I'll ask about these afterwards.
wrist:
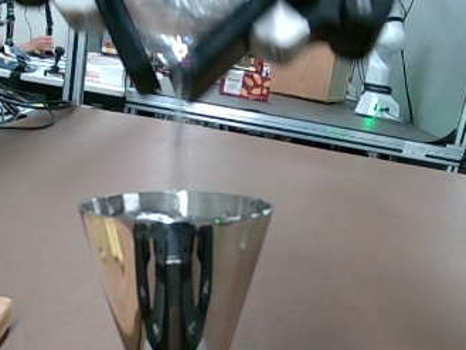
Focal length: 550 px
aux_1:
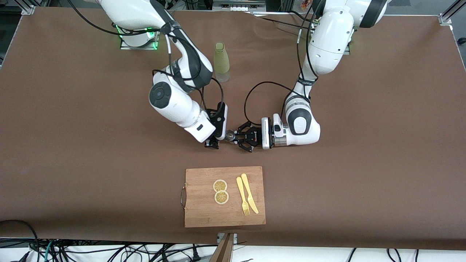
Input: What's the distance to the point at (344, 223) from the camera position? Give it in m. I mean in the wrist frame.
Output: About 0.741 m.
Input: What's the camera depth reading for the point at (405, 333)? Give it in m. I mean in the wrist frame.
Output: Approximately 0.442 m.
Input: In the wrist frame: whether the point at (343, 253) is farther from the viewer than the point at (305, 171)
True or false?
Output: false
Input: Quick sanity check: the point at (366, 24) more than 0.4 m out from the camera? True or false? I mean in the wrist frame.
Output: false
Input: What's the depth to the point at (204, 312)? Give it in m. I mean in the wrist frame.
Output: The point at (204, 312) sits about 0.115 m away.
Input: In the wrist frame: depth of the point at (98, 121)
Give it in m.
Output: 1.215 m.
